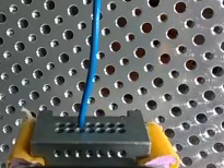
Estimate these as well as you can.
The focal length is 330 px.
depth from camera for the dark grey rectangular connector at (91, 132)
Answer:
0.118m.
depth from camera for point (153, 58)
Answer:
0.265m.
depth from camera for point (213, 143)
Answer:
0.277m.
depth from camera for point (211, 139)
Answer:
0.276m.
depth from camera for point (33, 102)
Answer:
0.289m.
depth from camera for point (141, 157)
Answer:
0.116m.
